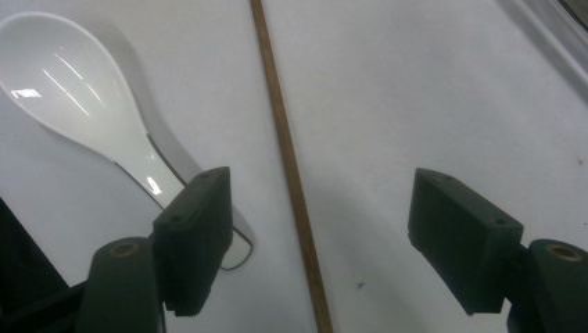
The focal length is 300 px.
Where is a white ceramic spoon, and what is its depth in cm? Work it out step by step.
Pixel: (61, 79)
Edge pixels: (68, 137), (119, 69)
Span in pixels = sqrt((119 - 68)^2 + (137 - 69)^2) = 85 px
Real span: about 3.6 cm
Depth = focal length * real span / span in pixels = 300 * 3.6 / 85 = 12.7 cm
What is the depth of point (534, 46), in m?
0.145
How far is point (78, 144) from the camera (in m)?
0.138
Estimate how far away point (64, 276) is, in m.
0.135
